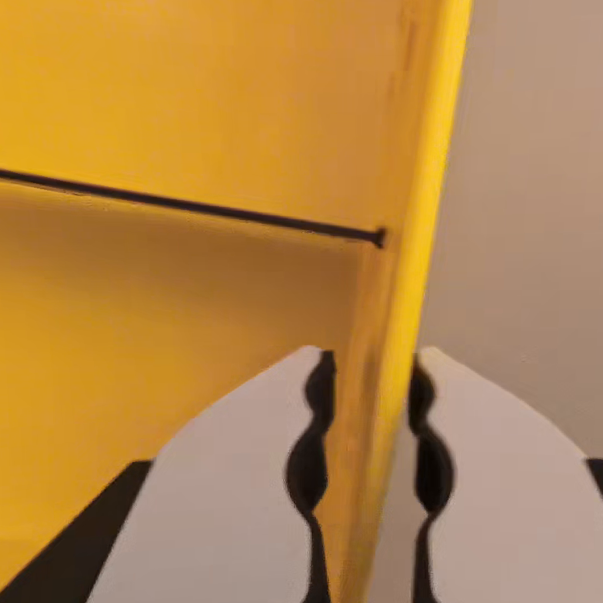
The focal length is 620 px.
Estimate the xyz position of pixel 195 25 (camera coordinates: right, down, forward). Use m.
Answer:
(-0.030, -0.083, 0.214)

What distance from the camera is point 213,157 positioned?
215mm

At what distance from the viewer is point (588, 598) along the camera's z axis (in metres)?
0.065

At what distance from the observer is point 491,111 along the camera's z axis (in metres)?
0.202

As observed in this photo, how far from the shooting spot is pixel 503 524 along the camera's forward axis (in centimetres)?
7.8

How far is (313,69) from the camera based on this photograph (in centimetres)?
20.9

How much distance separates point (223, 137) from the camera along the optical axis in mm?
215

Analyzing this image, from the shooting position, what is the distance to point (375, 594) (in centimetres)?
21.6

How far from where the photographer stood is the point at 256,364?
8.51 inches

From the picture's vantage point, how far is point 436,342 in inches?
8.20
